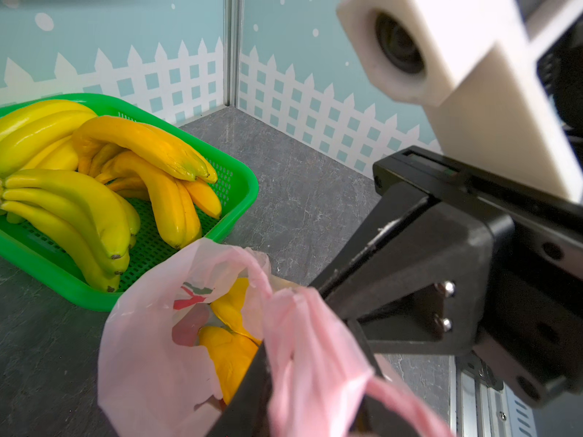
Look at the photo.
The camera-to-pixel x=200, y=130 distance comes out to 645 millimeters.
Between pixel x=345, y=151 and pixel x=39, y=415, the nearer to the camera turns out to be pixel x=39, y=415.
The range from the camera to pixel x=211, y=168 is 413 millimeters.
